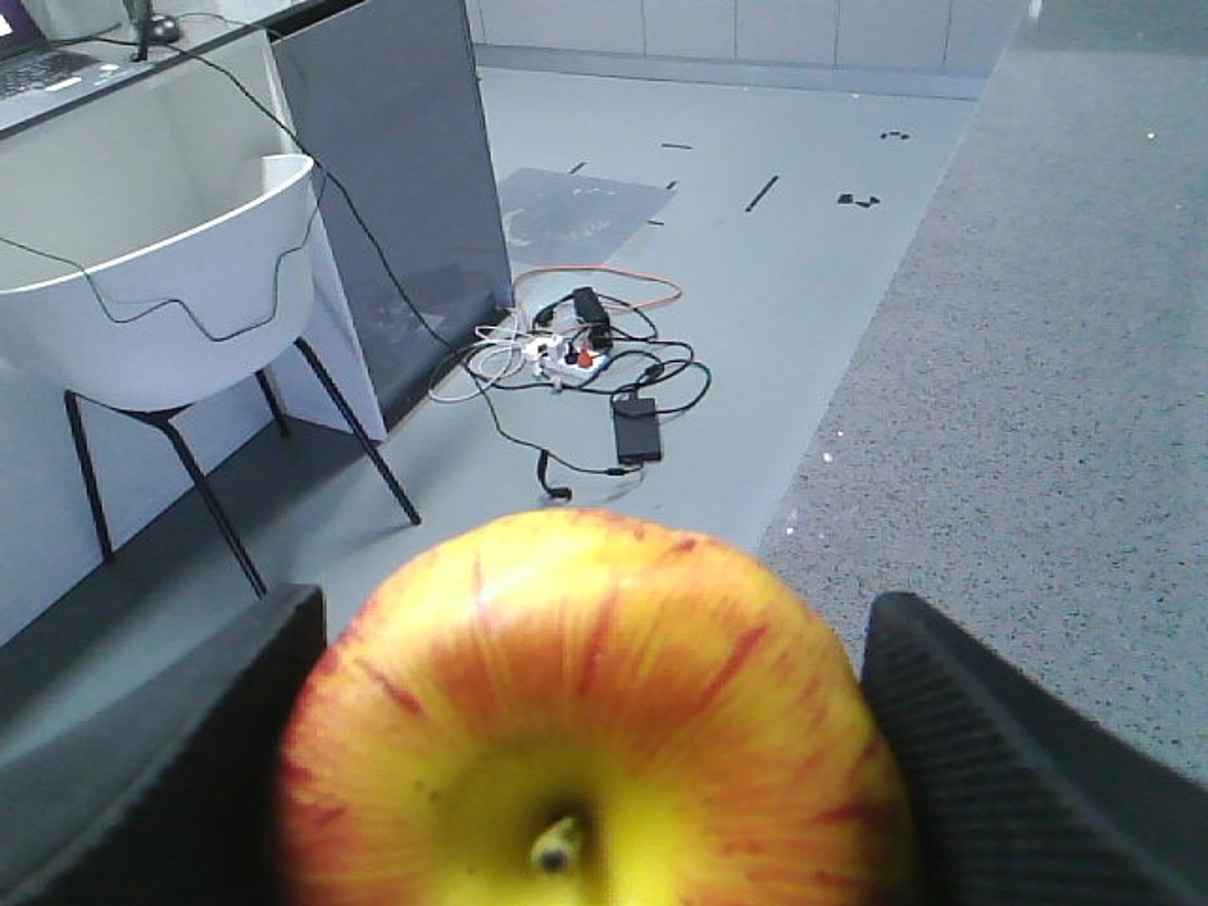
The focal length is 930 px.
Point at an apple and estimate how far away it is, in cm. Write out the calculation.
Location: (580, 708)
Endpoints: (297, 707), (865, 707)
Span in the image = 865 - 297 = 568 px
True span ≈ 5.9 cm
Depth = focal length · true span / span in the image = 930 · 5.9 / 568 = 9.7 cm
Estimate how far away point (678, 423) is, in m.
2.121
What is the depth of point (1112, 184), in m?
1.049
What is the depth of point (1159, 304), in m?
0.855
